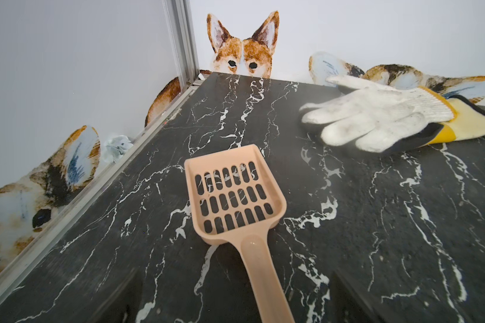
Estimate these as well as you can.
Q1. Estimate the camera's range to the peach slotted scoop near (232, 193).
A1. 21.8 centimetres

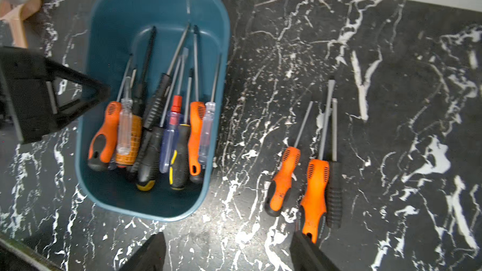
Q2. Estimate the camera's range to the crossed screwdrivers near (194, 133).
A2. 23.2 centimetres

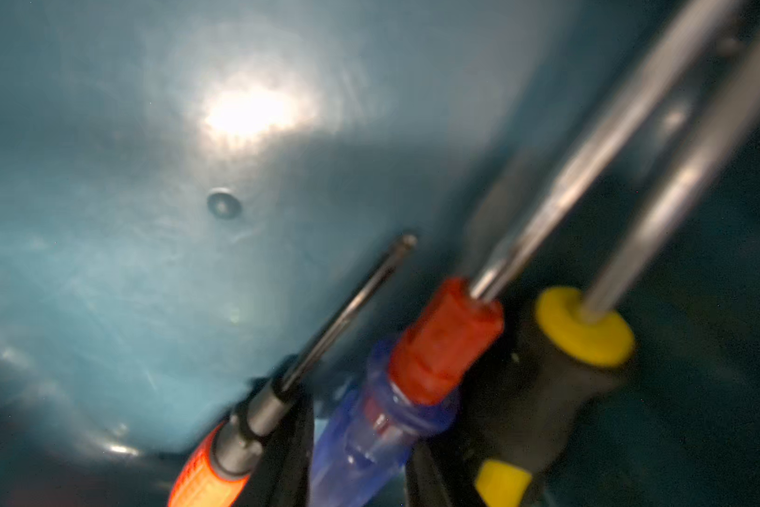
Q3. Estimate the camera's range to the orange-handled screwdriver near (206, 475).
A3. 9.2 centimetres

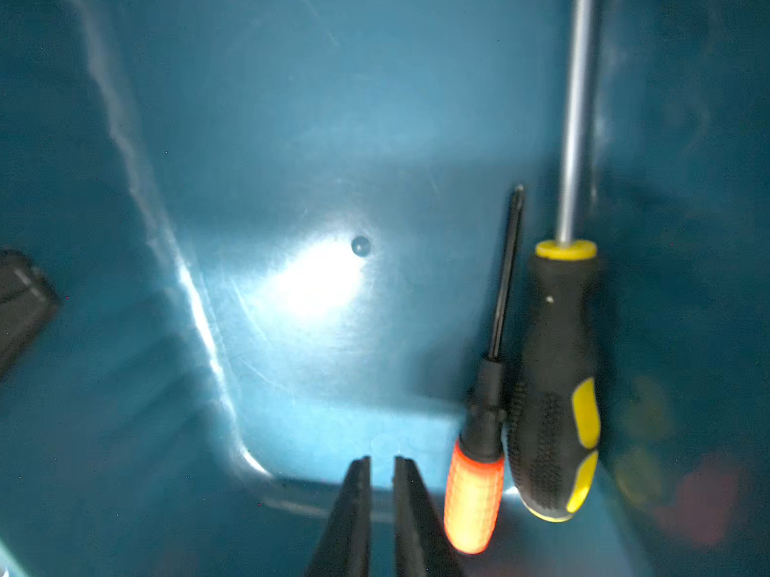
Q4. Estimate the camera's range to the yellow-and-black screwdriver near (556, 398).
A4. 9.8 centimetres

